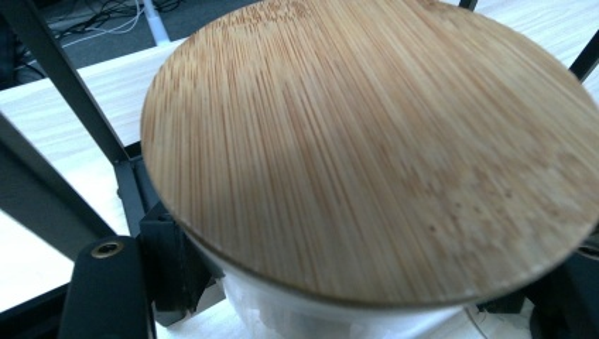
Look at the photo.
Weighing point (69, 28) against point (115, 182) for camera distance, the nearer is point (115, 182).
Weighing point (130, 158) against point (43, 106) for camera distance, the nearer is point (130, 158).
Weighing point (136, 100) against point (74, 158) for camera distance, the nearer is point (74, 158).
The z-distance from the camera to point (101, 191) is 20 centimetres.
The actual distance between point (69, 28) and point (130, 158) is close to 197 centimetres.
